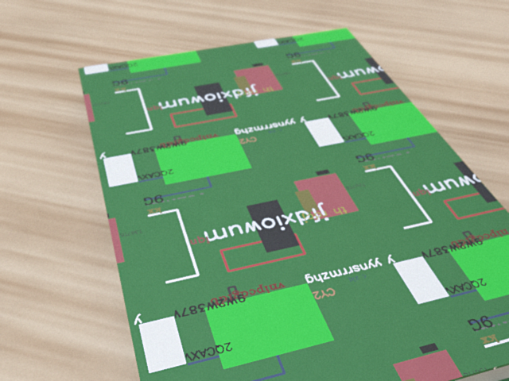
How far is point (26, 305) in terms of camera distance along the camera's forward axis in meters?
0.20

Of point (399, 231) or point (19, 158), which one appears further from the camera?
point (19, 158)

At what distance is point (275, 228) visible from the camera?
0.20 meters

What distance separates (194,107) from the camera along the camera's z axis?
25.5cm

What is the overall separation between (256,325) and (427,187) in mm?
81

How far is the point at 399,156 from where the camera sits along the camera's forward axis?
0.760 feet

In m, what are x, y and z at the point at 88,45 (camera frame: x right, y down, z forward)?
(-0.080, -0.070, 0.318)

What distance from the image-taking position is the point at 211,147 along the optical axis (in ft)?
0.77

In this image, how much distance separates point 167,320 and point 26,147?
0.12 meters

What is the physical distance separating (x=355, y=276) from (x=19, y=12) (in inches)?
9.78

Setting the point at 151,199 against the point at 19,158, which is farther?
the point at 19,158

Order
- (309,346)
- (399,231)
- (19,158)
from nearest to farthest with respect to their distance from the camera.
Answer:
(309,346)
(399,231)
(19,158)

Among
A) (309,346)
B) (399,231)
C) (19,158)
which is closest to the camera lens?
(309,346)

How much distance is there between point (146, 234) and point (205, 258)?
0.02 meters

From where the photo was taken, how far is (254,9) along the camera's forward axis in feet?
1.14

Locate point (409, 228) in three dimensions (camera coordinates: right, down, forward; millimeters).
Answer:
(48, 12, 204)

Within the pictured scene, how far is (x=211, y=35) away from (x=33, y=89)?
0.09 metres

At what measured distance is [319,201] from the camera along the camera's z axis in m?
0.21

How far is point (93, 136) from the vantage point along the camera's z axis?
0.790ft

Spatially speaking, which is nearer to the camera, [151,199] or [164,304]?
[164,304]

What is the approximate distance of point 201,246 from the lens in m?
0.20

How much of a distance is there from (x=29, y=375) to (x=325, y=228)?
0.314 ft

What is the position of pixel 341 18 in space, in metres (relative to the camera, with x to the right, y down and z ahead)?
(0.045, -0.089, 0.339)
